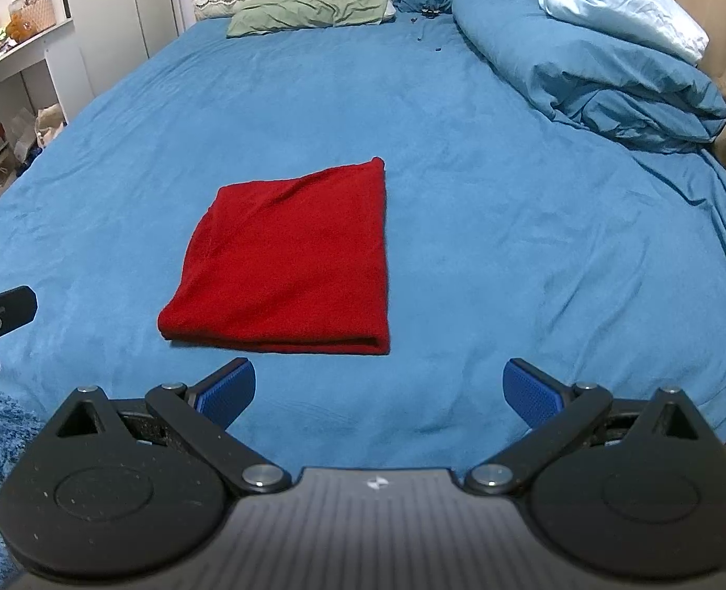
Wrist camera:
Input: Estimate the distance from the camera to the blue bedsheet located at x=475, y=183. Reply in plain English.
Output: Around 53.6 cm.
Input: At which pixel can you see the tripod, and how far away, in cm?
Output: This photo doesn't show any tripod.
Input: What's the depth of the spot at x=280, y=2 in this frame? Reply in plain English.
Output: About 115.9 cm.
